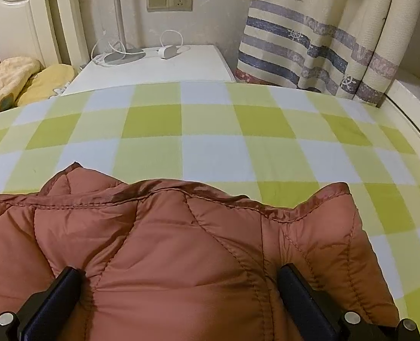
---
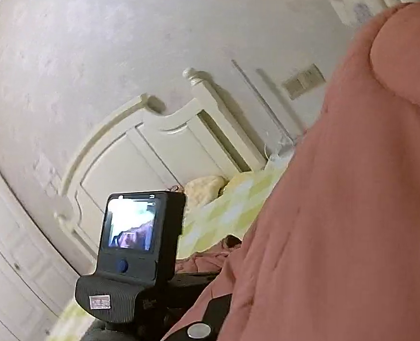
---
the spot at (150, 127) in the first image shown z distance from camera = 22.5 cm
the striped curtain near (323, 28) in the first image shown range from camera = 42.3 cm
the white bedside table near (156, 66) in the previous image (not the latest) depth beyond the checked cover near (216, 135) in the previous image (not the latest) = 48.7 cm
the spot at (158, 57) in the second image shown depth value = 141.1 cm
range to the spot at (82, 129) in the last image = 172.6 cm
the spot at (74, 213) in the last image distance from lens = 197.3 cm
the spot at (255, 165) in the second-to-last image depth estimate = 19.8 cm
